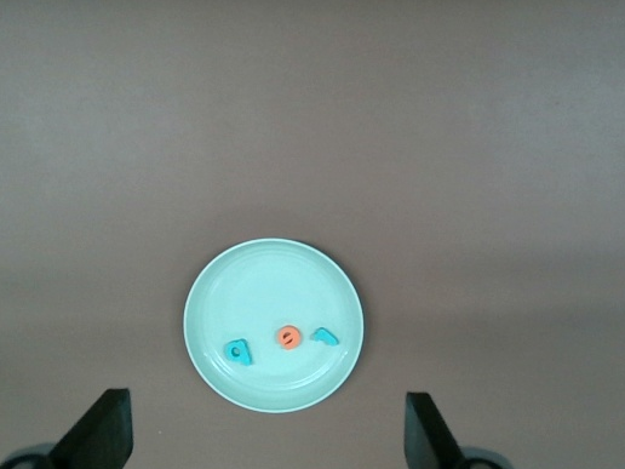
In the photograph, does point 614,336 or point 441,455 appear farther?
point 614,336

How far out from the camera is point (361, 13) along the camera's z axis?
49.0 centimetres

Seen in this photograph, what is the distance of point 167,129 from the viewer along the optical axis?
0.51 m

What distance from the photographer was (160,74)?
1.648 feet

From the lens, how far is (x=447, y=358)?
1.761 feet

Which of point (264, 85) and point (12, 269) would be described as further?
point (12, 269)

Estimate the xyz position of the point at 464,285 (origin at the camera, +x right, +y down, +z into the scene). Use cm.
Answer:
(16.9, 5.7, 52.5)

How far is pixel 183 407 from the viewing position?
55.3 cm

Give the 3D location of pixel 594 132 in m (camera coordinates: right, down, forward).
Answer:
(0.300, -0.108, 0.500)

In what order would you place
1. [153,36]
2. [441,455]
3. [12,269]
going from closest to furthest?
[441,455] < [153,36] < [12,269]

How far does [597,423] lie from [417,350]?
0.740 feet

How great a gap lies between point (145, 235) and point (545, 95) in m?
0.46

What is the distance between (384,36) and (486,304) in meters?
0.31

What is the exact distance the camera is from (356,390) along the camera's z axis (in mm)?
545

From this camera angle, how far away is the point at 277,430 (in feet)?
1.82

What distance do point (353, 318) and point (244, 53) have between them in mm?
309

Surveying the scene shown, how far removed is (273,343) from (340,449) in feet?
0.50

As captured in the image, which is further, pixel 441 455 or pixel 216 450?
pixel 216 450

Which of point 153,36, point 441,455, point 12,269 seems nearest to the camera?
point 441,455

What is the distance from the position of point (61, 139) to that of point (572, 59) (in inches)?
21.99

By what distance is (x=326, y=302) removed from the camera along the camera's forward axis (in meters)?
0.53

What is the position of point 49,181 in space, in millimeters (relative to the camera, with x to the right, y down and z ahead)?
(-298, -60, 521)

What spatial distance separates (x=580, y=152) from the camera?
50.3cm
